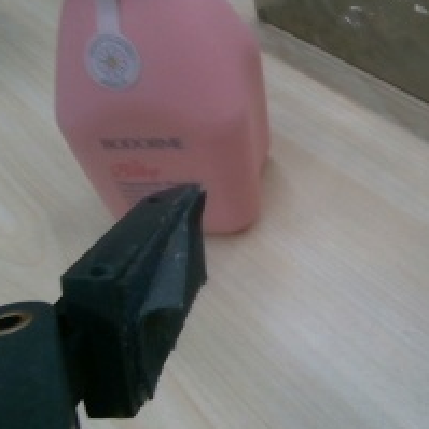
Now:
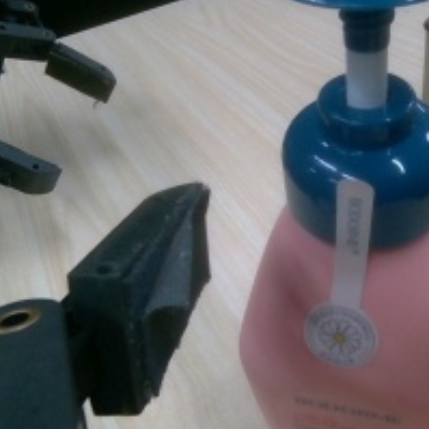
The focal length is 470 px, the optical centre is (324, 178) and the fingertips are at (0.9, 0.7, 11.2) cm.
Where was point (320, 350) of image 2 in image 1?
[101, 78]
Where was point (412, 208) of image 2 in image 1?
out of view
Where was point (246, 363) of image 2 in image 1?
[62, 128]
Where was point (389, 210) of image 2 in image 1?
out of view
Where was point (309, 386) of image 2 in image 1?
[106, 122]
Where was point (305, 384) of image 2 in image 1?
[102, 120]
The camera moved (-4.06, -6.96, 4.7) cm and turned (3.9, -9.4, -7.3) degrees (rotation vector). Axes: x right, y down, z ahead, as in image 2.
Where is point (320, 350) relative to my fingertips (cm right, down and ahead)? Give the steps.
In image 1: (101, 78)
Lens distortion: small
Corrected for the turn = (101, 78) rotated by (-3.9, 9.4, 7.3) degrees = (203, 95)
Shift in y = 95 - 350 = -255 px
Pixels from centre = 95 - 178 = -83 px
Depth = (focal length × move down - pixels from centre × move ahead) / shift = (470 × (-6.96) - (-83) × 4.7) / (-255) = (-3271.2 - (-390.1)) / (-255) = -2881.1 / (-255) = 11.3 cm
Right of the camera = (x - centre x) × depth / focal length = (320 - 324) × 11.3 / 470 = -0.1 cm
Down from the camera = (y - centre y) × depth / focal length = (350 - 178) × 11.3 / 470 = 4.1 cm
Offset = (right, down, depth) - fingertips = (-0.1, 4.1, 11.3) - (0.9, 0.7, 11.2) = (-1.0, 3.4, 0.1) cm
Between the fingers? no
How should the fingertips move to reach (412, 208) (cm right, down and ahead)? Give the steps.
In image 1: out of view, so can't triangulate
Depth by eye ≈ 9.5 cm
Right of the camera = (x - centre x) × depth / focal length = (412 - 324) × 9.5 / 470 = 1.8 cm
Down from the camera = (y - centre y) × depth / focal length = (208 - 178) × 9.5 / 470 = 0.6 cm
Offset = (right, down, depth) - fingertips = (1.8, 0.6, 9.5) - (0.9, 0.7, 11.2) = (0.9, -0.1, -1.7) cm
Between the fingers? yes
